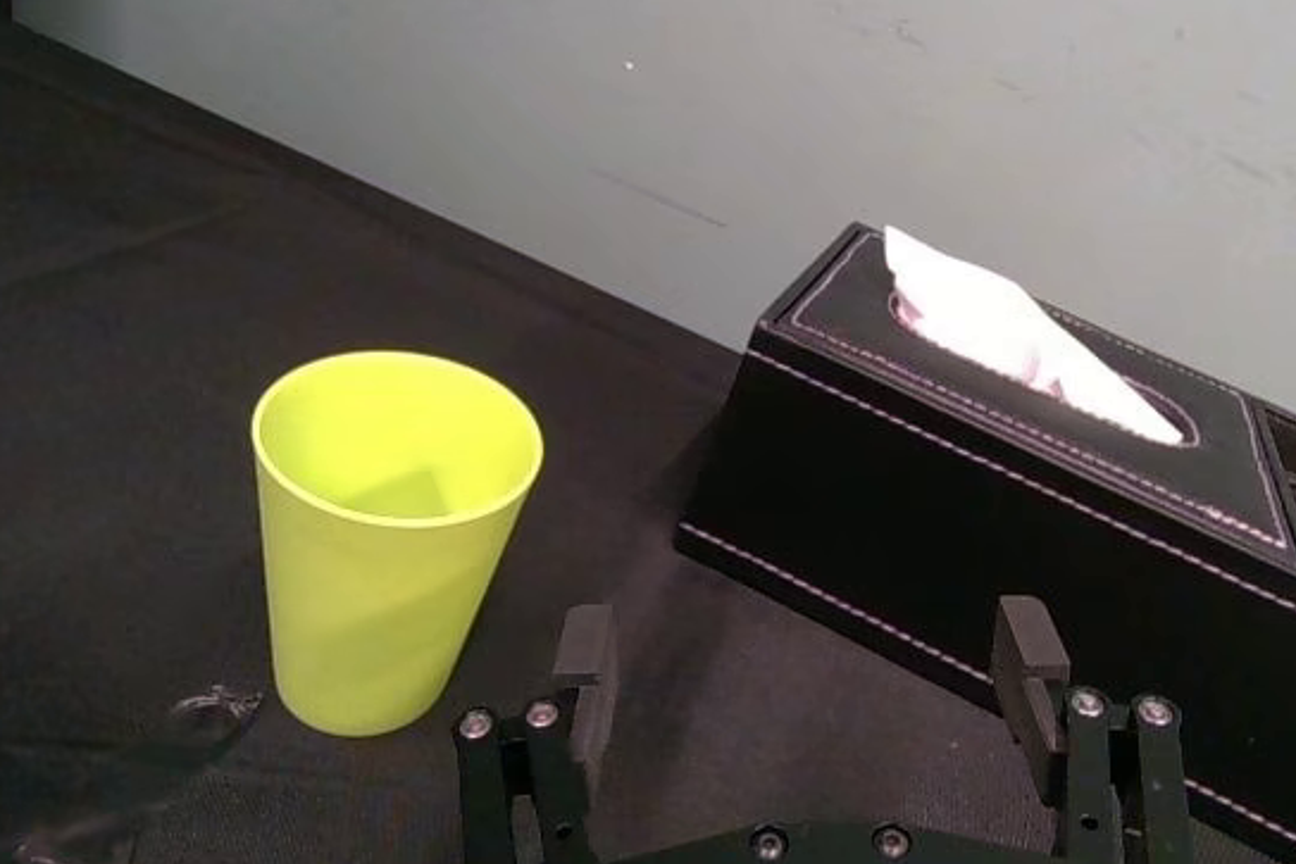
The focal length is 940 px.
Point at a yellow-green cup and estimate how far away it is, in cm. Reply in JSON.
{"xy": [396, 536], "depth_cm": 19.1}
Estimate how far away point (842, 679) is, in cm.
30.3
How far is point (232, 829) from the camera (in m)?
0.207
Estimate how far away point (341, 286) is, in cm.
40.7
